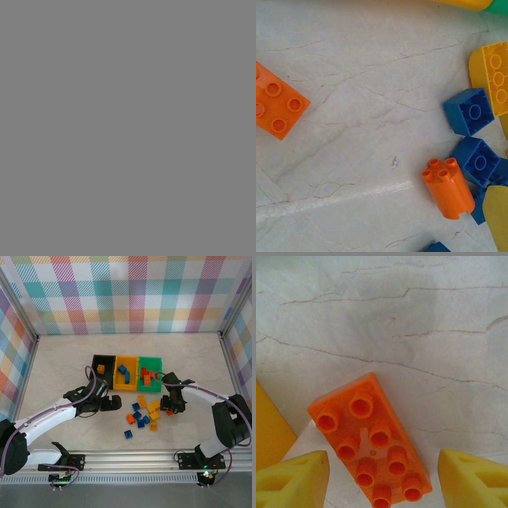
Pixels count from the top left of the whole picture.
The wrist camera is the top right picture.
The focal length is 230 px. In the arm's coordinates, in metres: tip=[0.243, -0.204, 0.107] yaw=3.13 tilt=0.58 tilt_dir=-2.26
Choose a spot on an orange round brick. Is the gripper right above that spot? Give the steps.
Orange round brick: at (449, 186)
Spot straight below the gripper: (323, 157)
Offset right in the picture ~ 0.094 m
Offset up in the picture ~ -0.027 m
Picture right, in the arm's axes = (cos(yaw), sin(yaw)) = (cos(3.13), sin(3.13)) = (-1.000, 0.012)
Picture up, in the arm's axes = (-sin(yaw), cos(yaw)) = (-0.012, -1.000)
Move = offset right * picture right + offset up * picture up = 0.094 * (-1.000, 0.012) + (-0.027) * (-0.012, -1.000) = (-0.094, 0.028) m
New position = tip + move = (0.243, -0.204) + (-0.094, 0.028) = (0.149, -0.176) m
Distance to move = sqrt((-0.094)**2 + 0.028**2) = 0.098 m
Lined up (within 0.02 m)? 0.098 >= 0.02, so no
